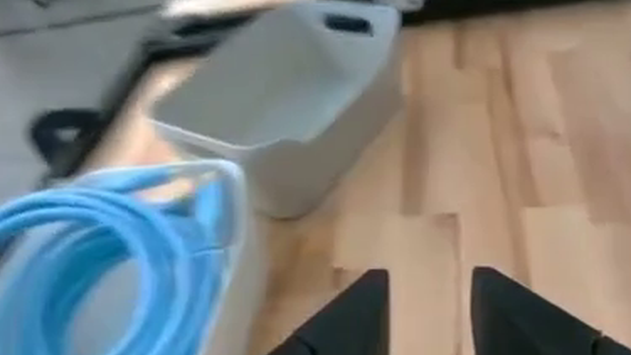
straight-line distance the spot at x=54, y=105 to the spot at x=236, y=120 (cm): 236.7
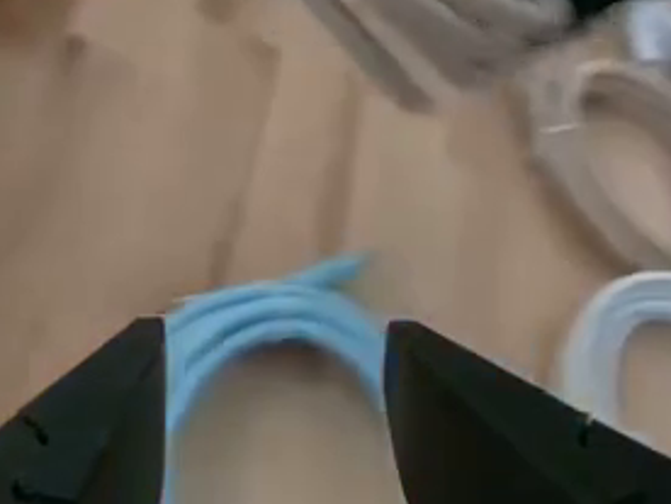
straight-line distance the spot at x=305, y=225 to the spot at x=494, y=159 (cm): 11.8
